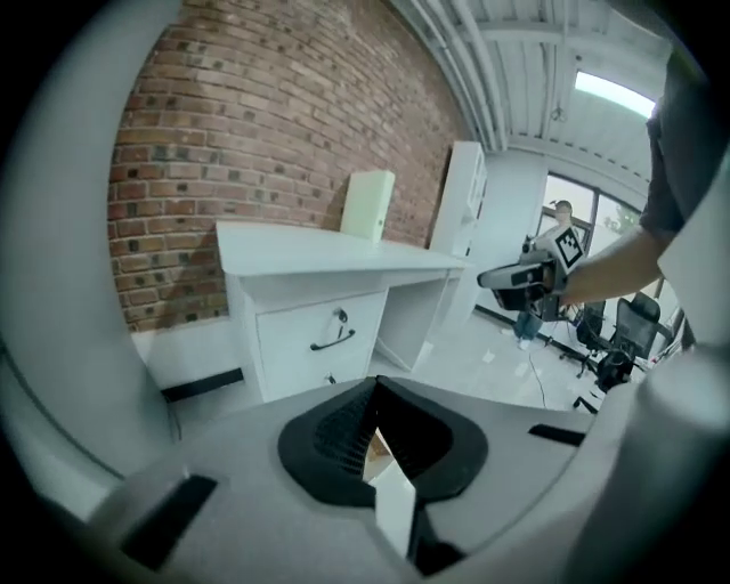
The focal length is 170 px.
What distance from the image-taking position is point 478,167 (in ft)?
4.549

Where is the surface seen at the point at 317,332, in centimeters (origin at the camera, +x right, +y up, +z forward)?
(-9.7, -7.4, 31.2)

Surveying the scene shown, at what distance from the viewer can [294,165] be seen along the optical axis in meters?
0.591

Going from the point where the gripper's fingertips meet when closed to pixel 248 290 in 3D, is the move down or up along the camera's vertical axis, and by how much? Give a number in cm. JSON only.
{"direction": "up", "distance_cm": 5.7}

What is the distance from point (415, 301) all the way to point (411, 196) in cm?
88.7

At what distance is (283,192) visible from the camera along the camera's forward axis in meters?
0.613

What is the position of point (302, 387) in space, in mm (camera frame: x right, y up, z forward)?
(-147, -209, 341)

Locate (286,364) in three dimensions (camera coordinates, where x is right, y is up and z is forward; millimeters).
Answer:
(-150, -130, 284)

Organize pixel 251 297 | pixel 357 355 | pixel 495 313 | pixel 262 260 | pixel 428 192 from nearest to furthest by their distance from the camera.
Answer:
pixel 262 260 < pixel 251 297 < pixel 357 355 < pixel 428 192 < pixel 495 313

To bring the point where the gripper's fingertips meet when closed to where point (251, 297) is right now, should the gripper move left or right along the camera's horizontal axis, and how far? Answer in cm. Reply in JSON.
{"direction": "left", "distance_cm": 15.9}

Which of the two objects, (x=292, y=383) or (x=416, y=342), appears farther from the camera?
(x=416, y=342)

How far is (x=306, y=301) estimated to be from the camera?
0.870 feet

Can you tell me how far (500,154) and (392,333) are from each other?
3.134m

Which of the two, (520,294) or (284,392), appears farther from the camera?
(284,392)

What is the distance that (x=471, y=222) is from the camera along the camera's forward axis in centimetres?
198.9

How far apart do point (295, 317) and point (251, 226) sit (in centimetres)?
44.9

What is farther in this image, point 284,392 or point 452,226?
point 452,226

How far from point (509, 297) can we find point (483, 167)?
2.194m

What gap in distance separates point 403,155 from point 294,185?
0.831m

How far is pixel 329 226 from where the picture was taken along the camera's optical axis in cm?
85.1

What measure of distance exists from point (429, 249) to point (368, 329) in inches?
64.04

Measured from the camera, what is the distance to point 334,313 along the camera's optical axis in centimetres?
32.6

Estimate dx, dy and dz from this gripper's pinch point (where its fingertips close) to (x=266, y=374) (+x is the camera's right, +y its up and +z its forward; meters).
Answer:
(-0.186, -0.088, 0.147)

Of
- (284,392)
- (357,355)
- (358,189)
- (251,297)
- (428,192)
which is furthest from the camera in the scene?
(428,192)

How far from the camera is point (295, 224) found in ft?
2.353

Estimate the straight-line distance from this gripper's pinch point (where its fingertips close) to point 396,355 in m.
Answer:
1.054

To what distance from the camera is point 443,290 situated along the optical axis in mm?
838
